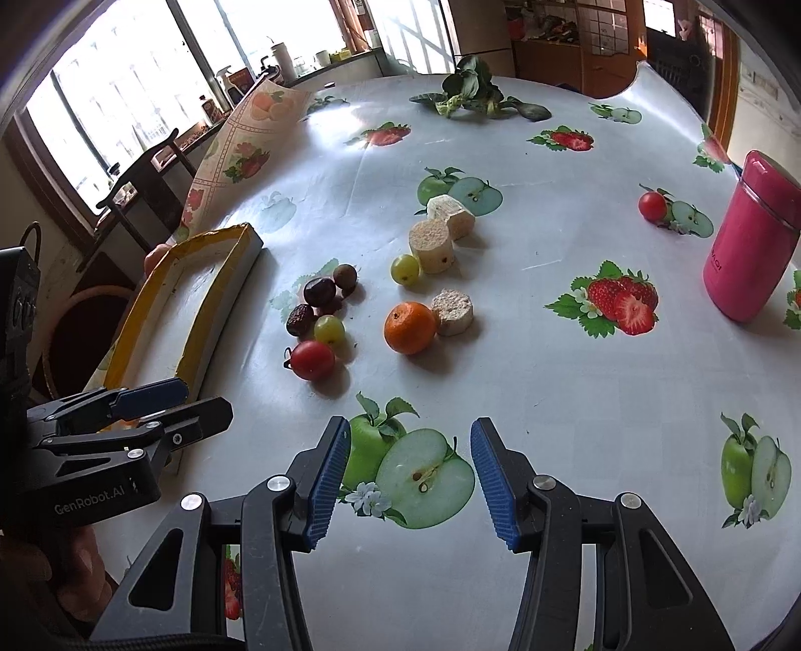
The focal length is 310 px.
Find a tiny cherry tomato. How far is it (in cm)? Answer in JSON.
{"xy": [652, 204], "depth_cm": 20.6}
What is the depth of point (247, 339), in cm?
27.0
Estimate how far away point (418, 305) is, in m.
0.203
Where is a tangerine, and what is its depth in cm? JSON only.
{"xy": [410, 326], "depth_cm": 19.6}
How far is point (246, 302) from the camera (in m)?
0.299
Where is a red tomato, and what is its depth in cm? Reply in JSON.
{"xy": [313, 360], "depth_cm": 20.9}
